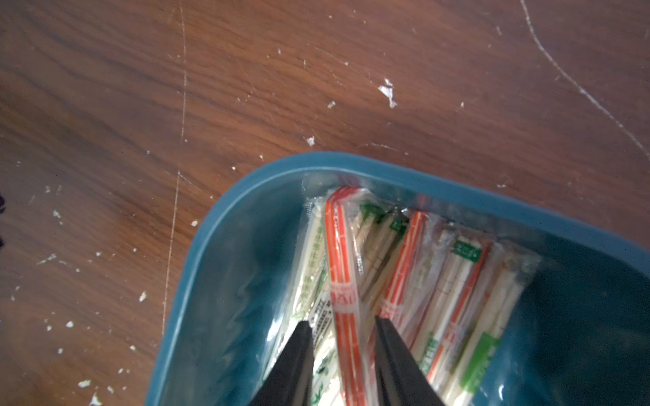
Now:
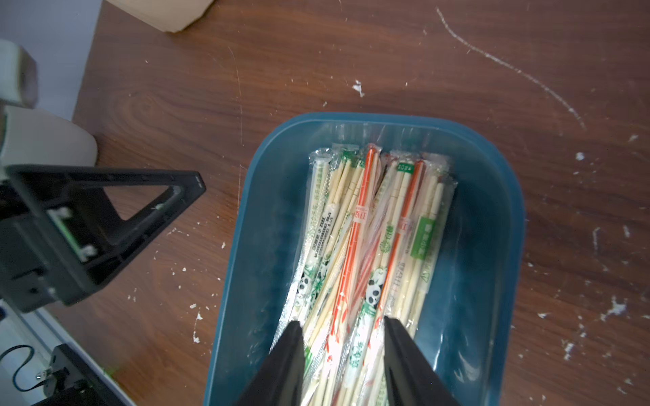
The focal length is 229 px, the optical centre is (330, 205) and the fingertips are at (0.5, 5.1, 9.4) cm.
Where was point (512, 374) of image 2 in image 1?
out of view
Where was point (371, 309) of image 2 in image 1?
out of view
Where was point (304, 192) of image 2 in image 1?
[290, 246]
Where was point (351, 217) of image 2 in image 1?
[368, 307]
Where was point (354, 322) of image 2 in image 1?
out of view
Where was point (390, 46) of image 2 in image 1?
[445, 39]
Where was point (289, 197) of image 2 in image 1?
[266, 252]
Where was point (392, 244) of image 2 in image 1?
[431, 363]
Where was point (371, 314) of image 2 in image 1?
out of view
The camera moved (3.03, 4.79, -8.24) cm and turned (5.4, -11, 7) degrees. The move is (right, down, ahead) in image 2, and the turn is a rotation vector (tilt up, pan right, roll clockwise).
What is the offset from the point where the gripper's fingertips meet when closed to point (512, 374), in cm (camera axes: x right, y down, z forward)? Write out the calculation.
Match in image 1: out of view, so can't triangulate
Depth ≈ 15.7 cm
Right of the camera ≈ 12.6 cm
Down from the camera ≈ 10.9 cm
Offset = (right, down, depth) − fingertips = (12.6, 10.9, 15.7) − (0.5, 5.1, 9.4) = (12.1, 5.8, 6.3) cm
Between the fingers? no
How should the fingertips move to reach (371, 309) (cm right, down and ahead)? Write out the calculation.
Match in image 1: out of view, so can't triangulate
Depth ≈ 17.6 cm
Right of the camera ≈ 3.2 cm
Down from the camera ≈ 7.5 cm
Offset = (right, down, depth) − fingertips = (3.2, 7.5, 17.6) − (0.5, 5.1, 9.4) = (2.7, 2.4, 8.2) cm
Between the fingers? no
